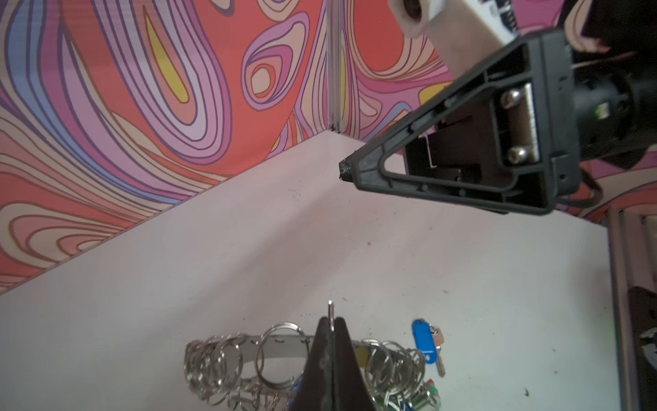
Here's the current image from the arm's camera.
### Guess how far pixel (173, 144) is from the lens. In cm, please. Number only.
49.9

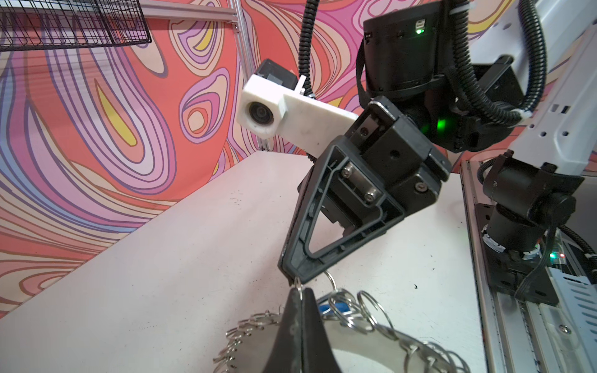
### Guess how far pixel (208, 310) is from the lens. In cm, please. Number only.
33.2

